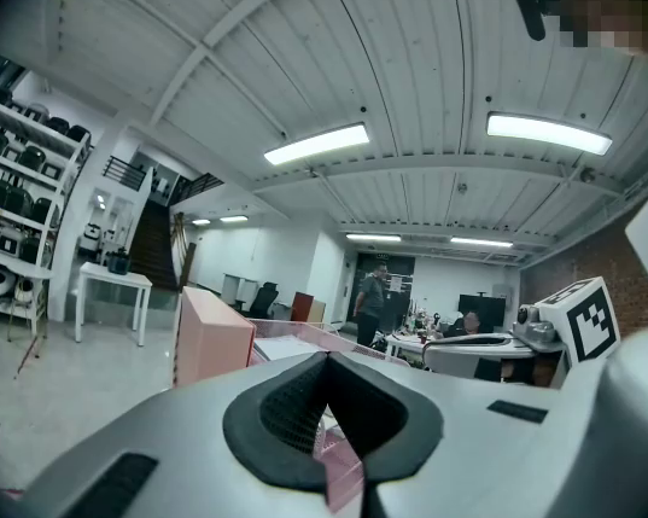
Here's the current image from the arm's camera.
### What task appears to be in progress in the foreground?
Handling items with a gripper

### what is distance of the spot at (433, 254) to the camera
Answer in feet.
13.8

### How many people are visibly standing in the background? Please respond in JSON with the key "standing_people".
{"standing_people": 1}

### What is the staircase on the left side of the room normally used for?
It is used for walking between the floors of a building.

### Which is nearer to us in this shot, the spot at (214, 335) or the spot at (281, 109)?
spot at (214, 335)

